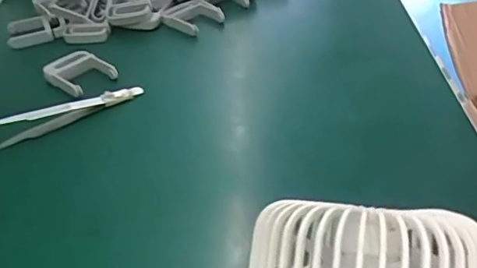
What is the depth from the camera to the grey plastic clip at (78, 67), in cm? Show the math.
Edges: (42, 68), (117, 77)
Physical size across the line of sight ≈ 5.7 cm
Size in pixels = √((117 - 42)² + (77 - 68)²) = 76 px
Focal length ≈ 510 px
Depth = focal length × physical size / size in pixels = 510 × 5.7 / 76 = 38.2 cm
